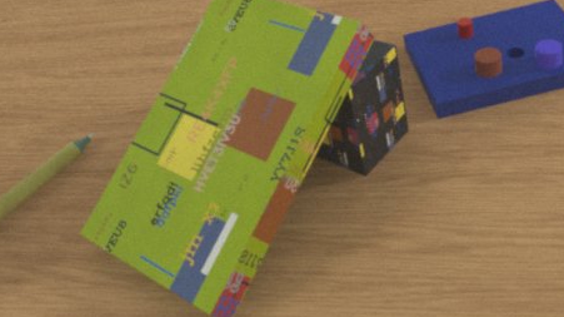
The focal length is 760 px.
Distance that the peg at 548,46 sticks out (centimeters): 1.4
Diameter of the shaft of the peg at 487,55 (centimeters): 2.1
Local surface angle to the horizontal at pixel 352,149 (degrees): 90
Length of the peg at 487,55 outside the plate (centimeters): 1.4
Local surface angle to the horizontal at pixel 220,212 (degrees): 29
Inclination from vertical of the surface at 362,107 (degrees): 0
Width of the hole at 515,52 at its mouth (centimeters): 1.5
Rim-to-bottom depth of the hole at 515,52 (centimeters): 0.8
